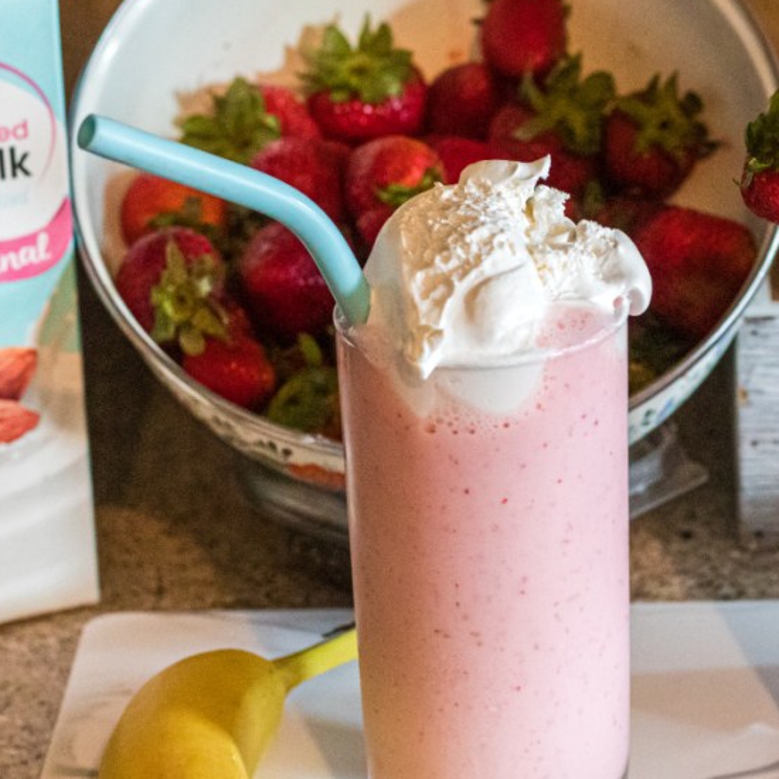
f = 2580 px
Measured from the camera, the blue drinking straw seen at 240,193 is 0.614 m away.
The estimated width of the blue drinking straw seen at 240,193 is 0.008 m.
